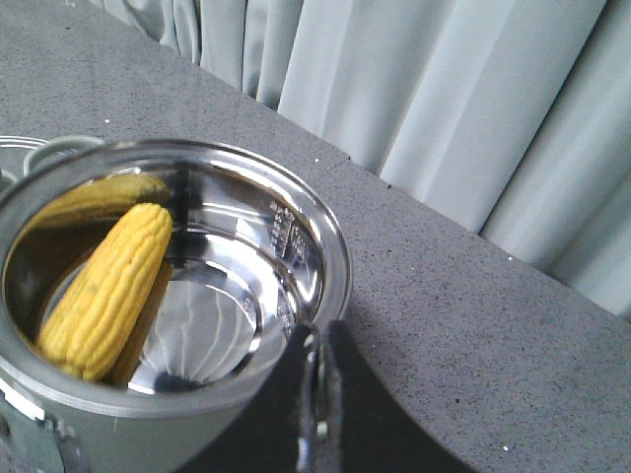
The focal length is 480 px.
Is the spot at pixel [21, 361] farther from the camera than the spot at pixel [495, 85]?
Nope
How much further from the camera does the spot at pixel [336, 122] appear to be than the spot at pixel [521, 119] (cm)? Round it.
Around 16 cm, I think.
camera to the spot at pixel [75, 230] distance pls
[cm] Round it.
The depth is 36 cm.
